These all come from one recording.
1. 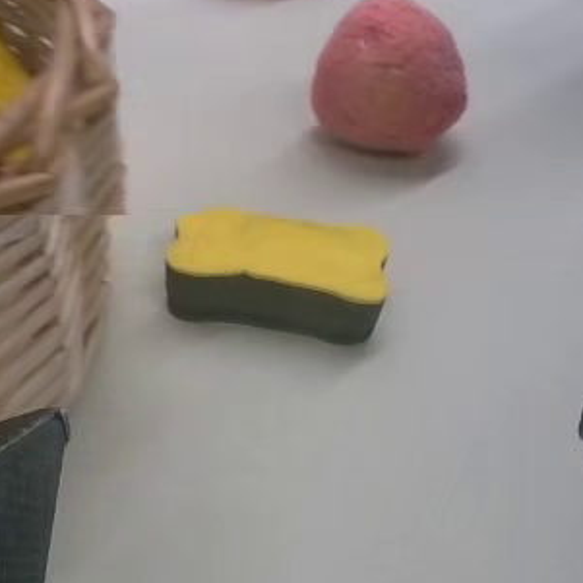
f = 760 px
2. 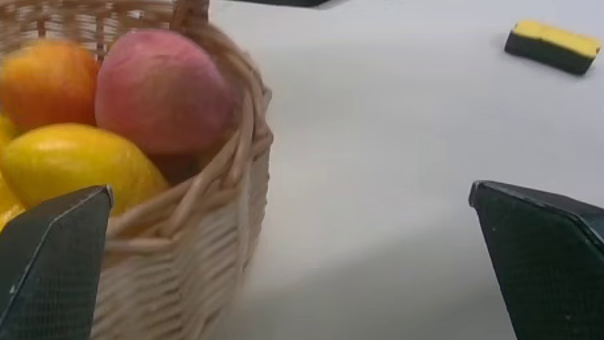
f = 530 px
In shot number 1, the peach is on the right.
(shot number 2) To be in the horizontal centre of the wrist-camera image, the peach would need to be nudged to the right.
